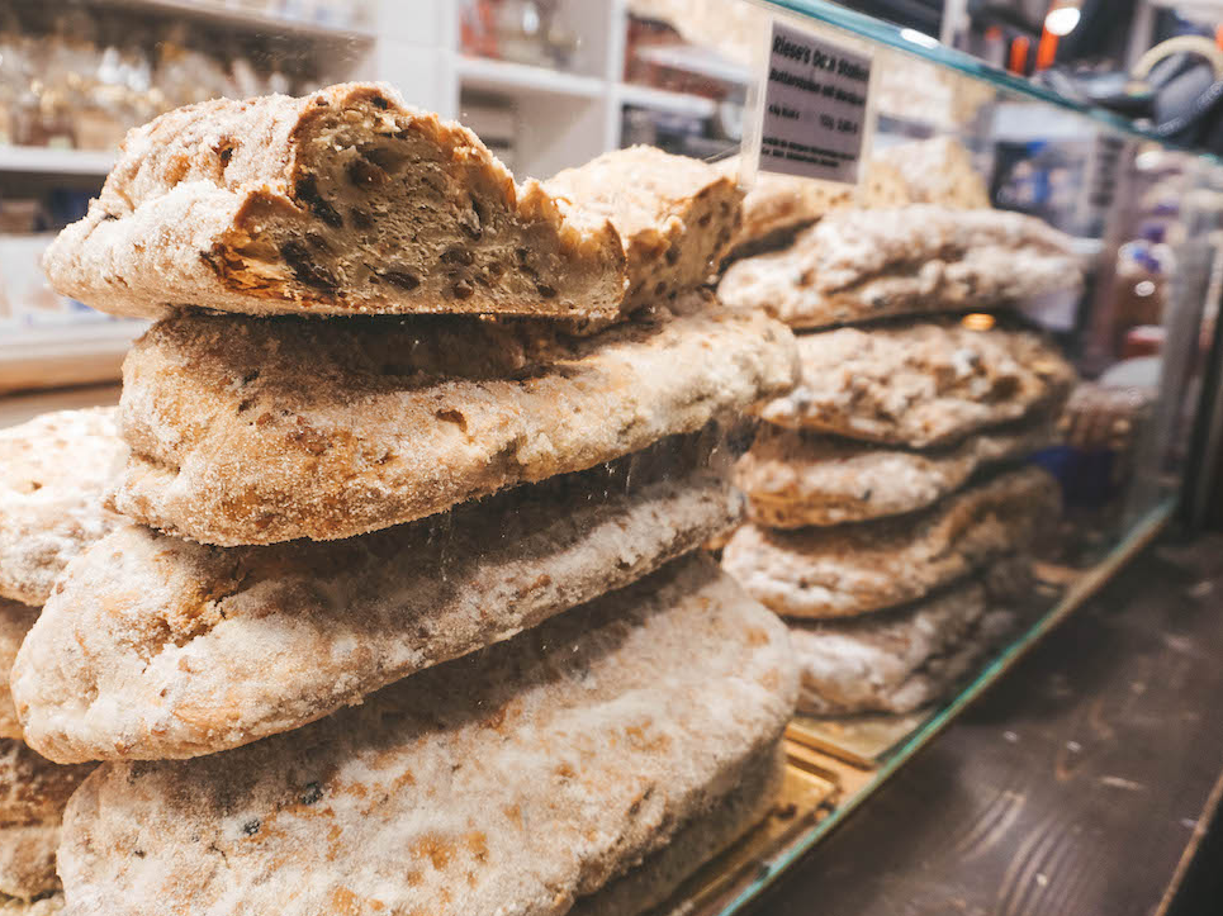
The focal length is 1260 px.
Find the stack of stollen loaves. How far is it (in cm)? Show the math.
Pixel: (900, 444)
Opposite edges: (868, 708), (937, 147)
Span in the image = √((937 - 868)² + (708 - 147)²) = 565 px
Actual span ≈ 41.7 cm
Distance = focal length × actual span / span in the image = 1260 × 41.7 / 565 = 93.0 cm
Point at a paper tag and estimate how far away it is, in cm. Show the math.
Pixel: (814, 107)
Opposite edges: (807, 33), (820, 180)
Span in the image = √((820 - 807)² + (180 - 33)²) = 148 px
Actual span ≈ 8.4 cm
Distance = focal length × actual span / span in the image = 1260 × 8.4 / 148 = 71.5 cm
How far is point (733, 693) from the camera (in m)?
0.702
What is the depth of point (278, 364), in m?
0.535
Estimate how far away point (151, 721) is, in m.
0.516
